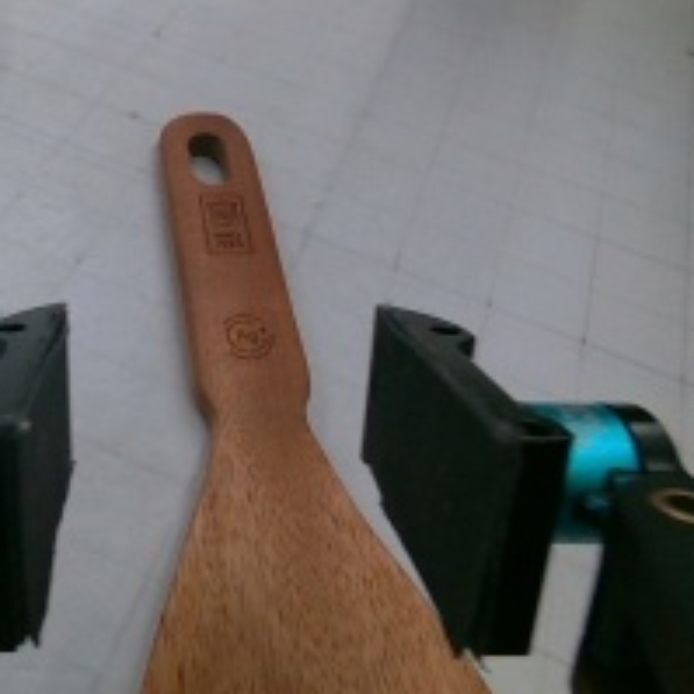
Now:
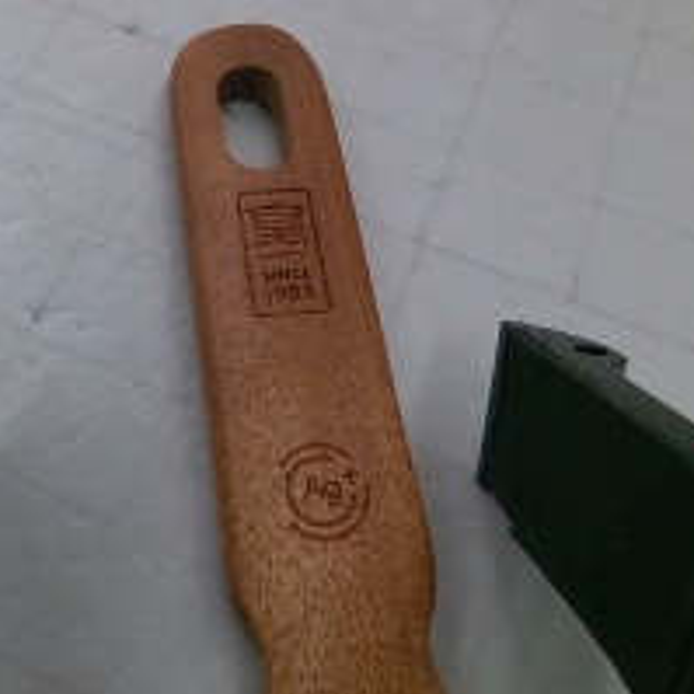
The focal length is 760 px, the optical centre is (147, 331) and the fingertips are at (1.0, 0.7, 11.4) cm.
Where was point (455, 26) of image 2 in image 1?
[329, 126]
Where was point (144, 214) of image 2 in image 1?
[143, 212]
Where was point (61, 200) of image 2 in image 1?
[92, 201]
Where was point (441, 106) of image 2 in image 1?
[320, 167]
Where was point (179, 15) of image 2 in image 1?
[164, 109]
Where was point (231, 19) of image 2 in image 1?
[196, 109]
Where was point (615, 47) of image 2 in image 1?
[424, 143]
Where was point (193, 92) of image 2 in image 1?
[174, 144]
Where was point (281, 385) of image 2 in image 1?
[224, 286]
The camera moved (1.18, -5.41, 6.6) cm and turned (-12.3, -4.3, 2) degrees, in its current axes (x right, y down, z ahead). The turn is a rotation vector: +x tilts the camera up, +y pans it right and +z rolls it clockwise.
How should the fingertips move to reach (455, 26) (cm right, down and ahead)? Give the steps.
Match in image 1: (329, 126)
Lens distortion: small
Without the rotation = (329, 126) rotated by (12.3, 4.3, -2) degrees = (399, -78)
Parallax in y = -78 - 26 = -104 px
Pixels from centre = -78 - 331 = -409 px
Depth = (focal length * move down - pixels from centre * move ahead) / parallax = (760 * (-5.41) - (-409) * 6.6) / (-104) = (-4111.6 - (-2699.4)) / (-104) = -1412.2 / (-104) = 13.6 cm
Right of the camera = (x - centre x) * depth / focal length = (455 - 147) * 13.6 / 760 = 5.5 cm
Down from the camera = (y - centre y) * depth / focal length = (26 - 331) * 13.6 / 760 = -5.5 cm
Offset = (right, down, depth) - fingertips = (5.5, -5.5, 13.6) - (1.0, 0.7, 11.4) = (4.5, -6.2, 2.2) cm
Would closing now pinch that exact spot? no
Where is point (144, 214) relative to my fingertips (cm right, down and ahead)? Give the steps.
Match in image 1: (143, 212)
Lens distortion: small
Without the rotation = (143, 212) rotated by (12.3, 4.3, -2) degrees = (194, 35)
Parallax in y = 35 - 214 = -179 px
Pixels from centre = 35 - 331 = -296 px
Depth = (focal length * move down - pixels from centre * move ahead) / parallax = (760 * (-5.41) - (-296) * 6.6) / (-179) = (-4111.6 - (-1953.6)) / (-179) = -2158 / (-179) = 12.1 cm
Right of the camera = (x - centre x) * depth / focal length = (144 - 147) * 12.1 / 760 = 0.0 cm
Down from the camera = (y - centre y) * depth / focal length = (214 - 331) * 12.1 / 760 = -1.9 cm
Offset = (right, down, depth) - fingertips = (0.0, -1.9, 12.1) - (1.0, 0.7, 11.4) = (-1.0, -2.6, 0.7) cm
Would closing now pinch that exact spot? no
